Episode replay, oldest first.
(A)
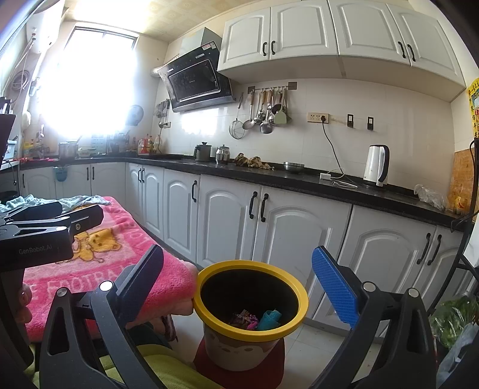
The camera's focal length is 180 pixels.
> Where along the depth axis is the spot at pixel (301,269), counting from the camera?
731 millimetres
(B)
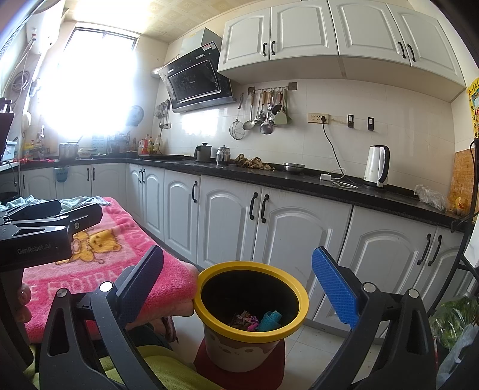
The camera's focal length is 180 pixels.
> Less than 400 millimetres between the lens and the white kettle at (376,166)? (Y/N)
N
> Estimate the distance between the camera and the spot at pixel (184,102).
1750 millimetres
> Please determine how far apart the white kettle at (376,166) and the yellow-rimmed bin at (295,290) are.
810 millimetres
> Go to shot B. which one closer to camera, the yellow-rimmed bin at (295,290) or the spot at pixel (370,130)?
The yellow-rimmed bin at (295,290)
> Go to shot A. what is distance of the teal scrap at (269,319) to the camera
420 millimetres
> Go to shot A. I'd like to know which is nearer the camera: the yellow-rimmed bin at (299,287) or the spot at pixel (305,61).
The yellow-rimmed bin at (299,287)
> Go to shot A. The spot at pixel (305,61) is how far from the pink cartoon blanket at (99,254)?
1366 millimetres
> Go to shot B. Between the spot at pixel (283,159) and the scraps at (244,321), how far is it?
1113 millimetres
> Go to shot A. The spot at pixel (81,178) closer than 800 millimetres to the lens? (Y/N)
N
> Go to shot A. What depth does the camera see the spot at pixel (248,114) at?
1429 millimetres
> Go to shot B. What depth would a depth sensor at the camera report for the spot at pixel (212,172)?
957 millimetres
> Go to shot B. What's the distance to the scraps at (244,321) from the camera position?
456 millimetres
